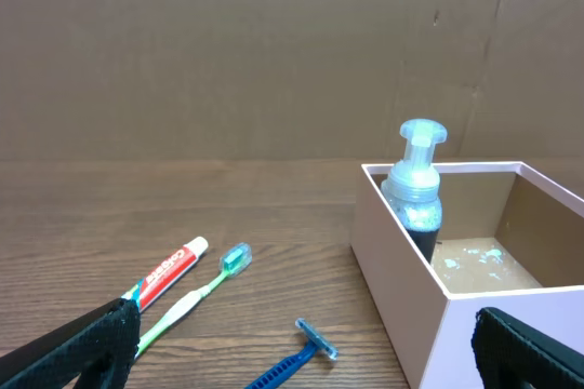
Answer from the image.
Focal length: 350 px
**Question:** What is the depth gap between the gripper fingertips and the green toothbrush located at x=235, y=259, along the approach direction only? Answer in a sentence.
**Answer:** Moving straight along its axis, the tool tip reaches the level of the green toothbrush located at x=235, y=259 after 21.6 centimetres.

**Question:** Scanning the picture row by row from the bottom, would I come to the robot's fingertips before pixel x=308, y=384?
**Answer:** No.

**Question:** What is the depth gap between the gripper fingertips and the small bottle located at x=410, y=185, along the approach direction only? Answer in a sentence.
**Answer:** Moving straight along its axis, the tool tip reaches the level of the small bottle located at x=410, y=185 after 18.2 centimetres.

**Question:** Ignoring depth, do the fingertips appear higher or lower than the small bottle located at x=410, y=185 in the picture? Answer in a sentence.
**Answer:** The fingertips are lower in the picture.

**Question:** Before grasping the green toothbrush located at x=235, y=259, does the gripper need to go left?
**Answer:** yes

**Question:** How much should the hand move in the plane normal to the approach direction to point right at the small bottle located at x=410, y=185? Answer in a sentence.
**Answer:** The sideways and vertical offset from the gripper's axis to the small bottle located at x=410, y=185 is 8.3 centimetres right and 4.2 centimetres down.

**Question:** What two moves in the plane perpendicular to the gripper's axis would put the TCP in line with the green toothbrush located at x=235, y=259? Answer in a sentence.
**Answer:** The in-plane displacement from the gripper axis to the green toothbrush located at x=235, y=259 amounts to 7.0 centimetres left and 14.0 centimetres down.

